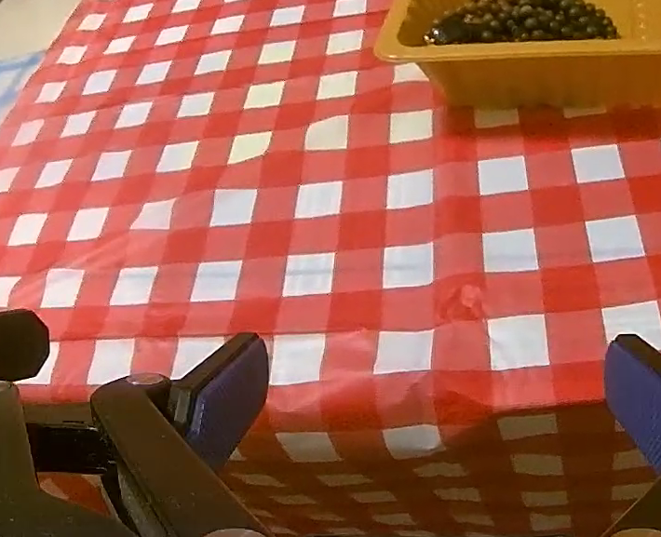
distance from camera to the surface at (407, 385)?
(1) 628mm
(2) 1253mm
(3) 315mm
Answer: (3) 315mm
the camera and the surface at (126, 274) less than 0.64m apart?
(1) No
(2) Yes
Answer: (2) Yes
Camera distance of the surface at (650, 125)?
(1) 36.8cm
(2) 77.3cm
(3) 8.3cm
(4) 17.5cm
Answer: (1) 36.8cm
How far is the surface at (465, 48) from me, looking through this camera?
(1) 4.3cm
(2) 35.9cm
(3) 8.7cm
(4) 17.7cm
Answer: (2) 35.9cm
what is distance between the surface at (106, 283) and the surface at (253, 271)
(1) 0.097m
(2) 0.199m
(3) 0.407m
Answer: (1) 0.097m
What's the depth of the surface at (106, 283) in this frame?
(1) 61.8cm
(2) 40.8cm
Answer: (2) 40.8cm
